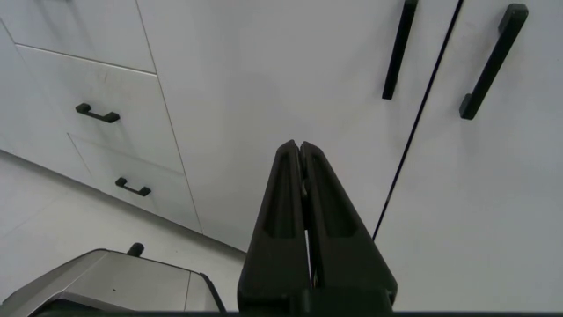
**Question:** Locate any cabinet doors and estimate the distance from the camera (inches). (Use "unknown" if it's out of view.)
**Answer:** 290,79, 14.6 inches

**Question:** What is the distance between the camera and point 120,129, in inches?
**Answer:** 23.4 inches

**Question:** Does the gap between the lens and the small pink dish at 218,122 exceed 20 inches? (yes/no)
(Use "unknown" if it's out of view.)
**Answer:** unknown

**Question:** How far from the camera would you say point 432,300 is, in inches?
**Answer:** 19.9 inches

